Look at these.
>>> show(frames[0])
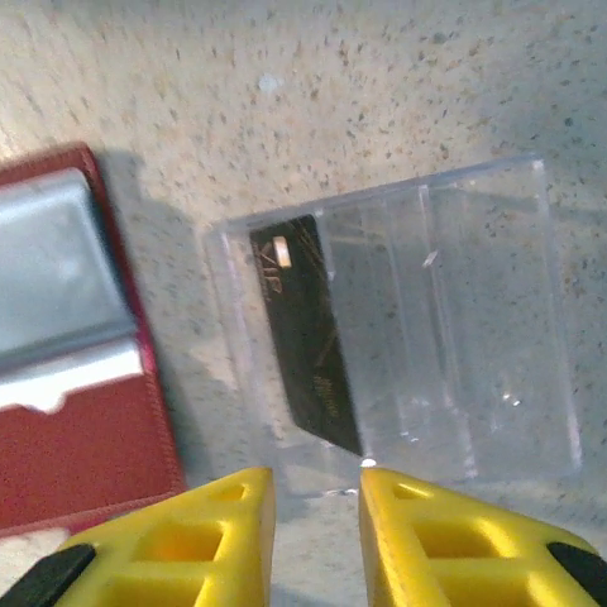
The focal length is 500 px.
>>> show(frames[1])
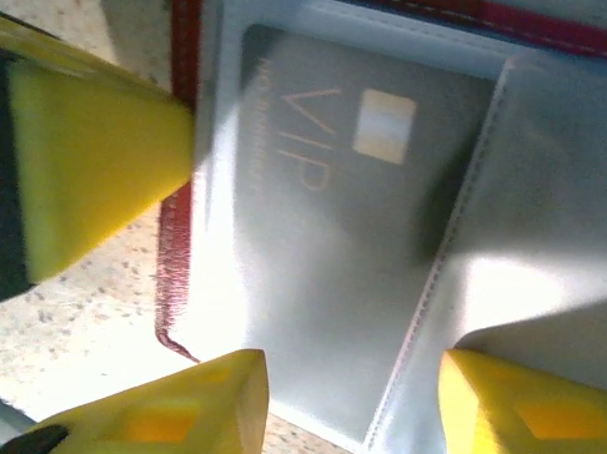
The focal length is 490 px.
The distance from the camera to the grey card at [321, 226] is 4 inches.
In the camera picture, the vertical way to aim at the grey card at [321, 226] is up.
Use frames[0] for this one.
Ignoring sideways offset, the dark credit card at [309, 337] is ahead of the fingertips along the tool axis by 3 inches.
